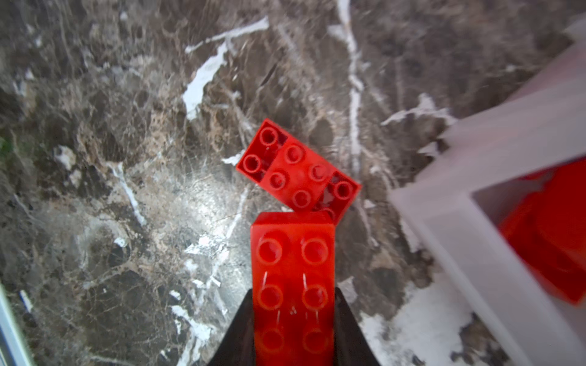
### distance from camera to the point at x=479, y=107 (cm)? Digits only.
12.6

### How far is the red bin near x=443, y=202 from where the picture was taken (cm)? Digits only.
8.7

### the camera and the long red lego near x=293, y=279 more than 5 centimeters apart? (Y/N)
Y

